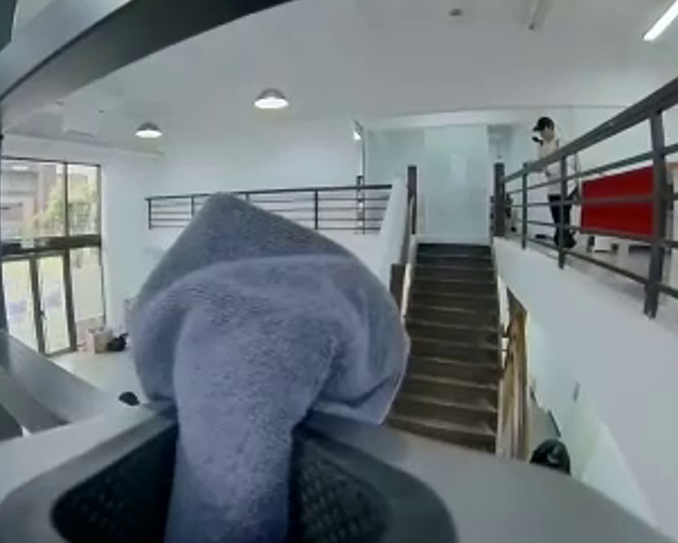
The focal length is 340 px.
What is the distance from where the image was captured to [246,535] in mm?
93

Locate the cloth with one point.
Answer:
(255, 345)

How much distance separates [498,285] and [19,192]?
8.764 meters

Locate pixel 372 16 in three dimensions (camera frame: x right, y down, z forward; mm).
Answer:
(781, -3961, 4772)

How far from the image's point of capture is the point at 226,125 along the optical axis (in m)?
6.714

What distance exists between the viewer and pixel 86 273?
21.238 feet

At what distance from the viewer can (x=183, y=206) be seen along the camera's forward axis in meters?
7.495

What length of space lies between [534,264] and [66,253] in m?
8.201

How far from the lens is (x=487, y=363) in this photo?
423.4cm

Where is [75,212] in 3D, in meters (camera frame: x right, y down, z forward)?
(-5.831, -1.275, 6.041)

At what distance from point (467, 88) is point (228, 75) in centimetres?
449.0

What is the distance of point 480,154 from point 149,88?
7.134m

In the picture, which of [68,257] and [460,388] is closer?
[460,388]

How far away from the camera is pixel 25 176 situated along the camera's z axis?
4.796 metres

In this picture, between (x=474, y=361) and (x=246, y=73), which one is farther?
(x=246, y=73)

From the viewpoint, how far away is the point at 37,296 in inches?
207.94

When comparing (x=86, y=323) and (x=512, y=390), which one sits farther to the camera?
(x=86, y=323)

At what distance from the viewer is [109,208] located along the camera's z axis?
667.8 cm
